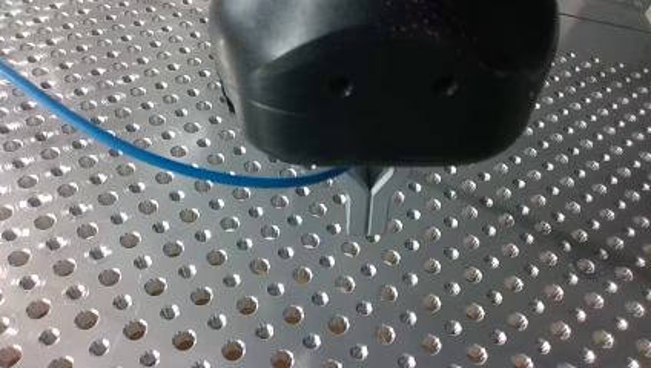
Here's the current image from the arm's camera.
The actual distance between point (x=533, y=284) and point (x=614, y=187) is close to 3.9 inches.
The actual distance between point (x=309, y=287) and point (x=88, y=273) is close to 3.7 inches.
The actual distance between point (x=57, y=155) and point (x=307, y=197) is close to 5.0 inches.
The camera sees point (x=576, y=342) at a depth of 8.1 inches.
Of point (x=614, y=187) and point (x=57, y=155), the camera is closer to point (x=57, y=155).
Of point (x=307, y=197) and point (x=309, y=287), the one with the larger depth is point (x=307, y=197).
